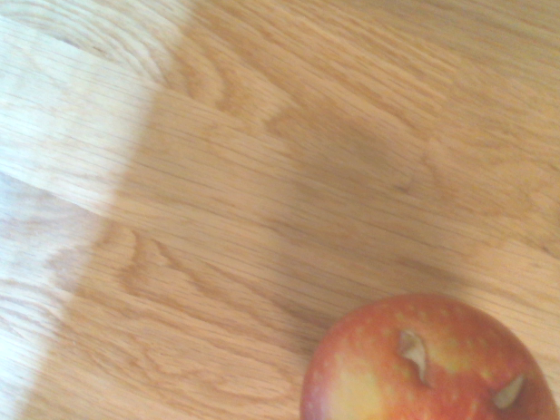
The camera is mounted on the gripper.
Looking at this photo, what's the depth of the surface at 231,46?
Looks like 19.7 centimetres.

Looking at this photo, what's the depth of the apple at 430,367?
Looks like 13.8 centimetres.

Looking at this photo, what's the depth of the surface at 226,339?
Looks like 20.0 centimetres.

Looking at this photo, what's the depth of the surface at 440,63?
Looks like 19.7 centimetres.

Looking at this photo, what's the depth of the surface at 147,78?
Looks like 19.8 centimetres.

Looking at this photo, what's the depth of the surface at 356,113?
Looks like 19.8 centimetres.

